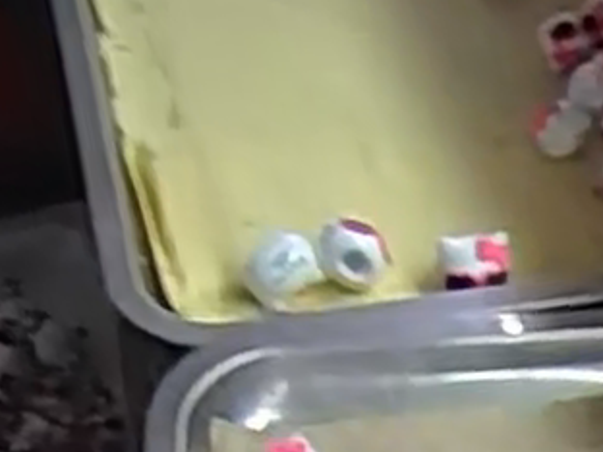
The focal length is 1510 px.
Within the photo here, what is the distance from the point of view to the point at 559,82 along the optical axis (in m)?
0.64

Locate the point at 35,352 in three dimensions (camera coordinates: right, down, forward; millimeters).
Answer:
(-138, 67, 812)

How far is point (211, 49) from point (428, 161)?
11.5cm

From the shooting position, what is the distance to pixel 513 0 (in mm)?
705

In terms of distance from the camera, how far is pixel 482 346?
50.3cm

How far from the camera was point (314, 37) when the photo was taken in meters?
0.68

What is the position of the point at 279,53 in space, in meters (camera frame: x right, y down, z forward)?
(-0.009, -0.074, 0.663)

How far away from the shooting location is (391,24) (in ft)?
2.27

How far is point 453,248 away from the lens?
533mm

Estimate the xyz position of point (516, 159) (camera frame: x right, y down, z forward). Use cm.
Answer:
(8.7, -2.7, 60.8)

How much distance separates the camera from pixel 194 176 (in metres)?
0.60

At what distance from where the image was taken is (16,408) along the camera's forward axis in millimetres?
773

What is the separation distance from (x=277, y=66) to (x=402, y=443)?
224 millimetres

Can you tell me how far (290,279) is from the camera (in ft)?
1.73

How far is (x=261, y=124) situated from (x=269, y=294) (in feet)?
0.38
